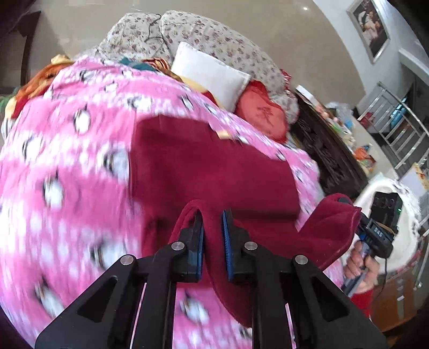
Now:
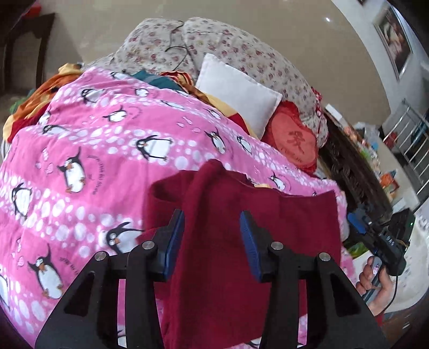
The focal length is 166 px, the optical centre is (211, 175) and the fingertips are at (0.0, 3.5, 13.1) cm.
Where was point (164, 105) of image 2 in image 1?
[146, 80]
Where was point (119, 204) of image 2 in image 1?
[115, 134]
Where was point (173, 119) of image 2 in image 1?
[153, 88]
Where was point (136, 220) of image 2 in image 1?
[128, 142]
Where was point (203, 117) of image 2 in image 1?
[177, 88]
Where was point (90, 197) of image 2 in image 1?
[94, 132]
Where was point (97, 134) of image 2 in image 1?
[97, 97]
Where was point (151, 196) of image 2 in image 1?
[139, 128]
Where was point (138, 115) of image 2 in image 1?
[127, 85]
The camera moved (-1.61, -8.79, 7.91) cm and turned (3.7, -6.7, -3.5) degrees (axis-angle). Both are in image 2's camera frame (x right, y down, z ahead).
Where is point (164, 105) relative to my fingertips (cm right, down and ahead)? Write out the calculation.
Same point in image 1: (146, 80)
Lens distortion: too large to triangulate
Depth by eye ≈ 28.1 cm
Right of the camera ≈ -8.8 cm
Down from the camera ≈ -13.0 cm
Offset = (right, down, depth) - fingertips = (-8.8, -13.0, 28.1) - (0.0, 3.5, 13.1) = (-8.8, -16.5, 15.0) cm
Between the fingers? no
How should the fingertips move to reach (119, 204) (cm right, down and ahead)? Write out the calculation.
Same point in image 1: (115, 134)
Lens distortion: too large to triangulate
Depth by eye ≈ 16.1 cm
Right of the camera ≈ -10.3 cm
Down from the camera ≈ 3.3 cm
Offset = (right, down, depth) - fingertips = (-10.3, 3.3, 16.1) - (0.0, 3.5, 13.1) = (-10.3, -0.2, 3.0) cm
Between the fingers? no
